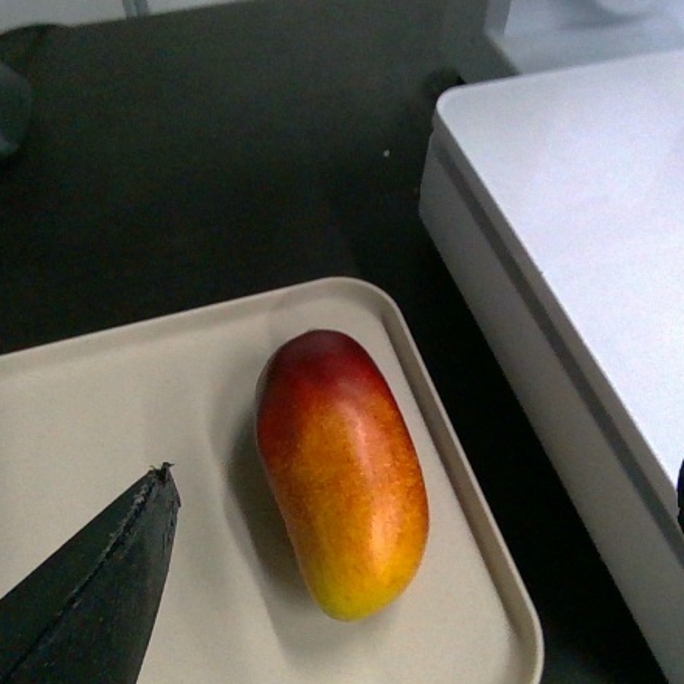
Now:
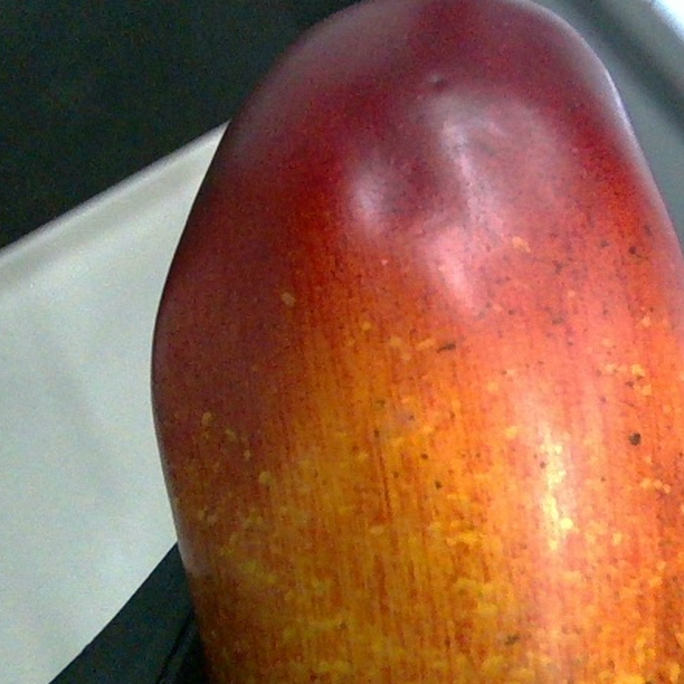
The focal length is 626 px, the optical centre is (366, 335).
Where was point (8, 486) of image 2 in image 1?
[66, 486]
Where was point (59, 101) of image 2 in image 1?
[182, 239]
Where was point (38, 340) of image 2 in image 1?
[119, 390]
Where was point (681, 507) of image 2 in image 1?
moved
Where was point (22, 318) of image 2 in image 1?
[113, 372]
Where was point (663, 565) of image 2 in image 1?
moved
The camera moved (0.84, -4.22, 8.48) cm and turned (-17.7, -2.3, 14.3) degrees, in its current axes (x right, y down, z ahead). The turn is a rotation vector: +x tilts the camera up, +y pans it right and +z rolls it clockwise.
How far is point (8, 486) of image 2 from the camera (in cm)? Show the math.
Same point in image 1: (66, 486)
Lens distortion: small
Corrected for the turn = (66, 486) rotated by (17.7, 2.3, -14.3) degrees = (128, 353)
Shift in y = 353 − 486 = -133 px
Pixels from centre = 353 − 335 = 18 px
Depth = (focal length × move down − pixels from centre × move ahead) / shift = (626 × (-4.22) − 18 × 8.48) / (-133) = (-2641.72 − 152.64) / (-133) = -2794.36 / (-133) = 21.0 cm
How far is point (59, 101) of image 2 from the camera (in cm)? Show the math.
Same point in image 1: (182, 239)
Lens distortion: small
Corrected for the turn = (182, 239) rotated by (17.7, 2.3, -14.3) degrees = (149, 81)
Shift in x = 149 − 59 = 90 px
Pixels from centre = 149 − 366 = -217 px
Depth = (focal length × move right − pixels from centre × move ahead) / shift = (626 × 0.84 − (-217) × 8.48) / 90 = (525.84 − (-1840.16)) / 90 = 2366 / 90 = 26.3 cm
